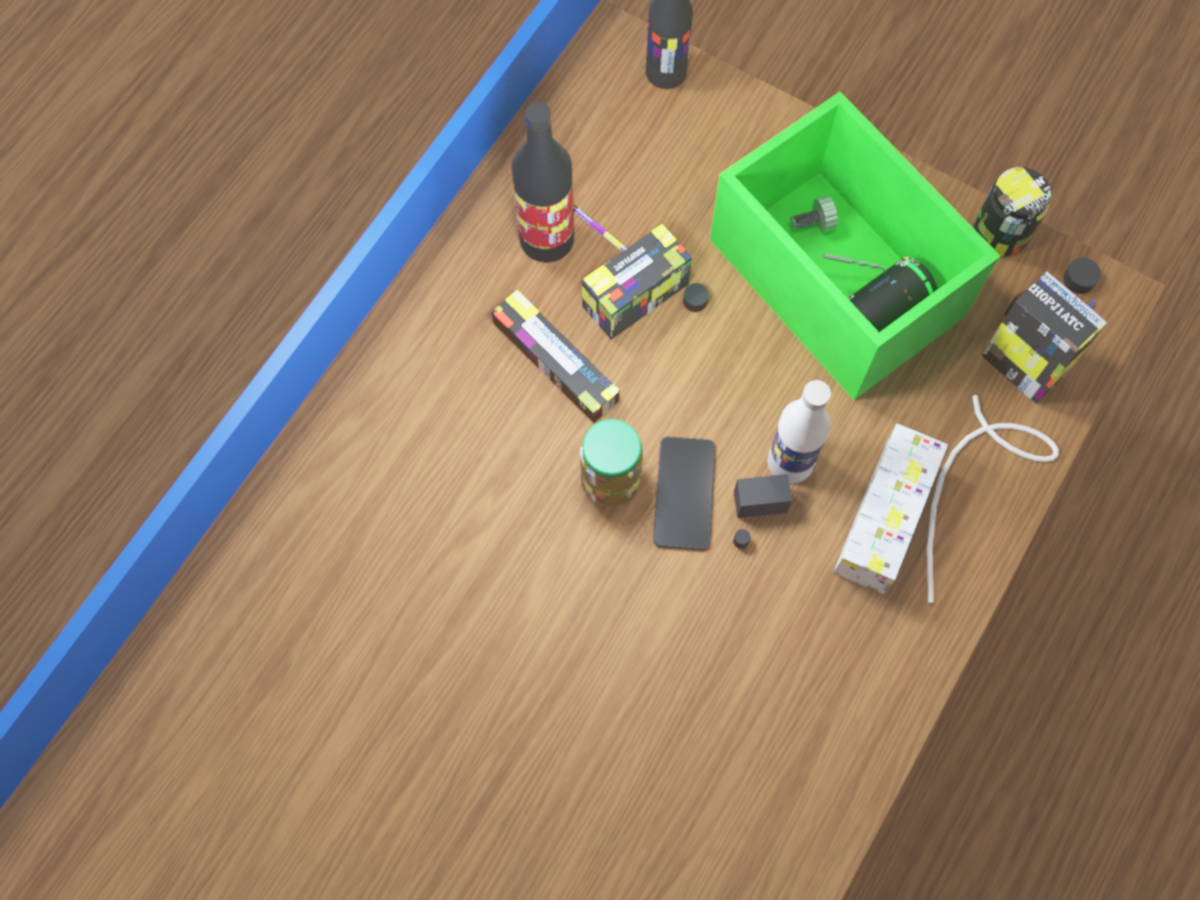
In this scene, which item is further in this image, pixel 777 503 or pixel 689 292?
pixel 689 292

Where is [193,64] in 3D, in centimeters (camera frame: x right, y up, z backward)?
(-82.3, 78.0, -281.6)

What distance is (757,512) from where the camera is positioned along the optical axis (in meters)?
1.759

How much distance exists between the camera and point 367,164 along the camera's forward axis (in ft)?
8.978

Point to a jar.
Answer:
[1013, 210]

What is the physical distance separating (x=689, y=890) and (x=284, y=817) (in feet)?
1.588

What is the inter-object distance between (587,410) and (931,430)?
449mm

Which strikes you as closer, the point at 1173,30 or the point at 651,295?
the point at 651,295

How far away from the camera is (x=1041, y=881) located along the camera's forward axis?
7.458ft

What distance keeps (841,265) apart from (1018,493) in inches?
15.22

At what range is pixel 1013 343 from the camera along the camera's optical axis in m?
1.768

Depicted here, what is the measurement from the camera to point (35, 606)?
95.64 inches

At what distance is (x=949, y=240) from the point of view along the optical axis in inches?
69.41

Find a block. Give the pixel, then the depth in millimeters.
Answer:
(762, 495), 1730 millimeters

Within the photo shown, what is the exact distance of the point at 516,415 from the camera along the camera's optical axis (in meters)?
1.821

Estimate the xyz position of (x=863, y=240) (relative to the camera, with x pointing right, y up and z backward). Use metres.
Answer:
(0.361, 0.287, -1.907)

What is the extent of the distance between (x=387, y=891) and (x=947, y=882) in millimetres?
1064

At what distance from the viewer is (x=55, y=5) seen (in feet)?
9.401
